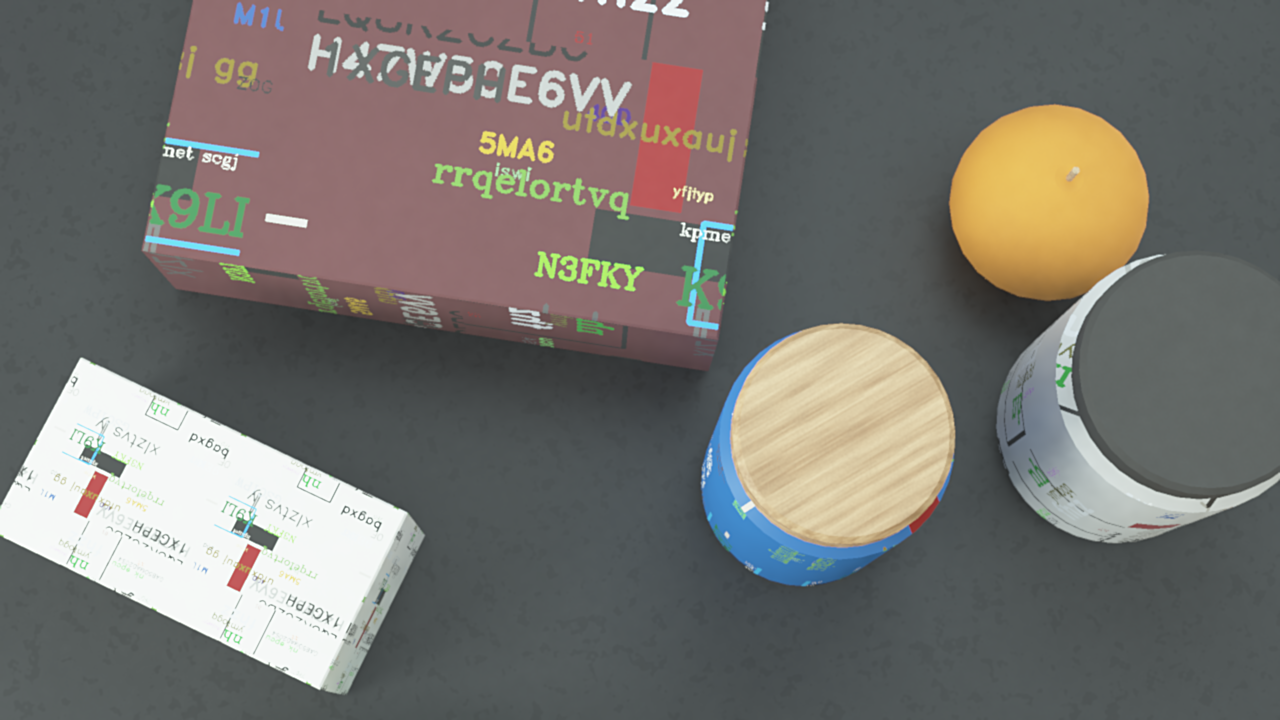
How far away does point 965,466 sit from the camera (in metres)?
0.76

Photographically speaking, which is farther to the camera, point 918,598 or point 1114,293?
point 918,598

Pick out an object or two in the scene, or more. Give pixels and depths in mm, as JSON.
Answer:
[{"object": "box", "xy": [210, 528], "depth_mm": 676}]

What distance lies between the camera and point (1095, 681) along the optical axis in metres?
0.75

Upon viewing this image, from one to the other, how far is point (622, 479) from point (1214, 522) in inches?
8.76

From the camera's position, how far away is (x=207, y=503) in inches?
26.69

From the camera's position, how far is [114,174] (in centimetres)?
77.4

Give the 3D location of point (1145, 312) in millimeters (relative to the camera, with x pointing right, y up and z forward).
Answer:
(161, 15, 647)

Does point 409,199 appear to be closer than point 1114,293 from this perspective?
No

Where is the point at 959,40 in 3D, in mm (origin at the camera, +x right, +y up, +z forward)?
(125, 125, 793)

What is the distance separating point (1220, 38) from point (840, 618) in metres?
0.27

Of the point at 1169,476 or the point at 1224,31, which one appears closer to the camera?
the point at 1169,476

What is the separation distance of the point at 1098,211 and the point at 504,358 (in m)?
0.23

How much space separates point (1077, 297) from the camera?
0.78 meters

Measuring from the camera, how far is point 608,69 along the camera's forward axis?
0.72 meters

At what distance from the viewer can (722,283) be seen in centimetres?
70.9

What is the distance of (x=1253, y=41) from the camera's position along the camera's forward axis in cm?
79.6

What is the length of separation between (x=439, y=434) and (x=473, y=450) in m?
0.01
